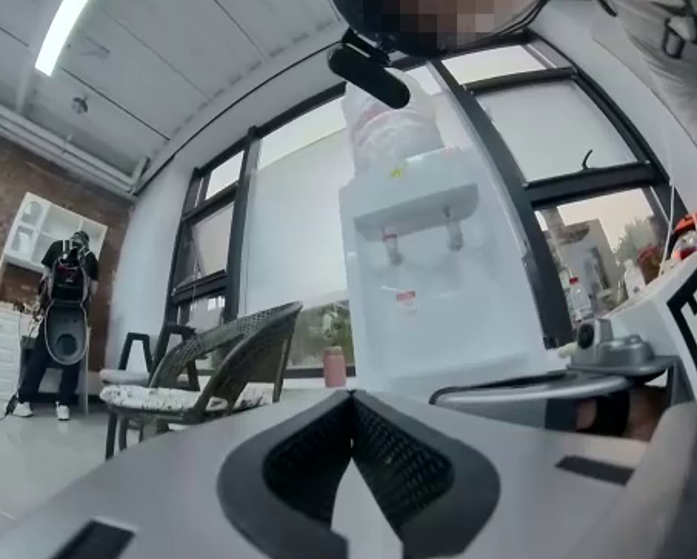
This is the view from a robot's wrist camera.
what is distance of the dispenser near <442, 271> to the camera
~39.1 cm
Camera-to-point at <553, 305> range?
~71.8 cm
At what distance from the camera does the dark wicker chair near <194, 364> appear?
~71.2 cm
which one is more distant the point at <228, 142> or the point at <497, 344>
The point at <228, 142>
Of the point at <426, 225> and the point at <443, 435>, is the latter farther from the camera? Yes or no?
No
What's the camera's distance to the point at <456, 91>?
~110.2 cm
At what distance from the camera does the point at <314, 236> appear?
~135.1 cm
